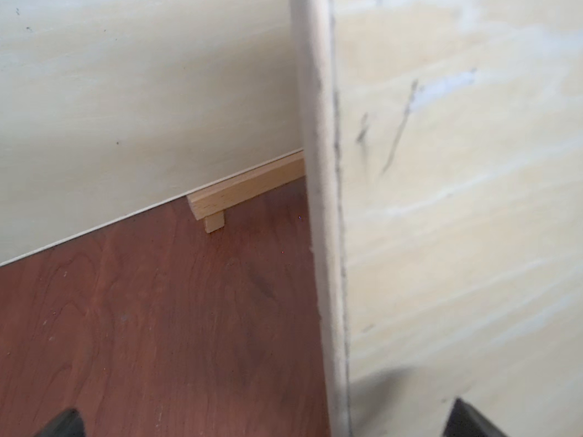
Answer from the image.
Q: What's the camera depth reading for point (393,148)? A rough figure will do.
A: 7cm
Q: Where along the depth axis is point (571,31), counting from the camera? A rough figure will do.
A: 7cm
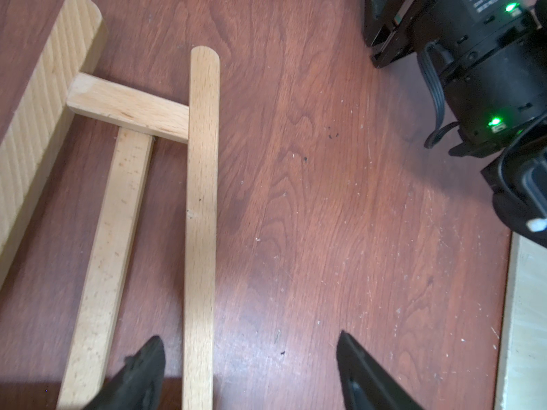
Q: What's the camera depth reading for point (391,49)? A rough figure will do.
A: 23cm
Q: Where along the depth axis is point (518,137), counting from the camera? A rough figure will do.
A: 19cm
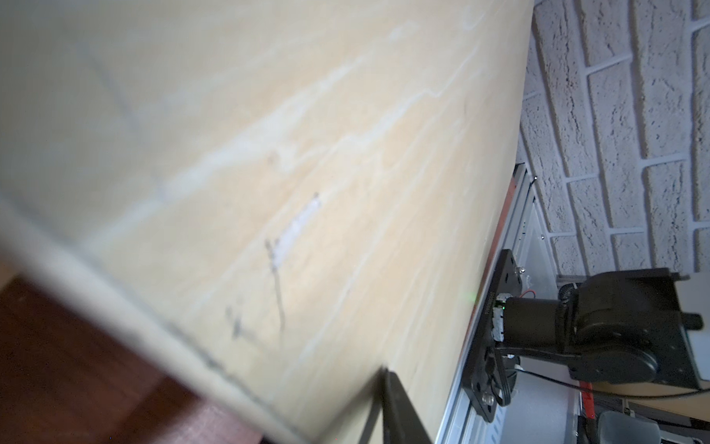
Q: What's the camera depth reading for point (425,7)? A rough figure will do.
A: 8cm
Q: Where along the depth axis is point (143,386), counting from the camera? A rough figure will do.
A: 9cm
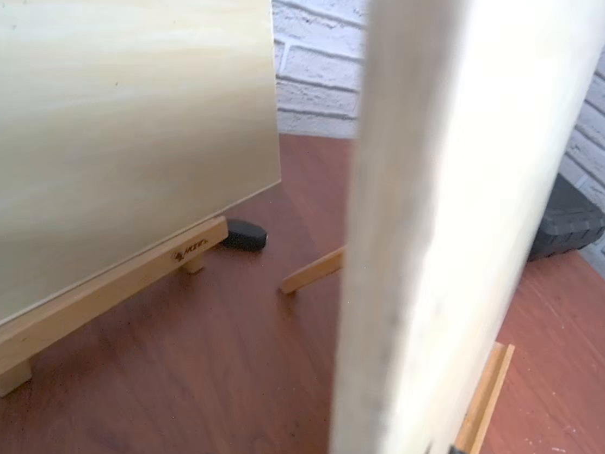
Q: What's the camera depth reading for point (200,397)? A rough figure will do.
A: 28cm
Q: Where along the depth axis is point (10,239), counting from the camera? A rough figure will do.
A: 22cm
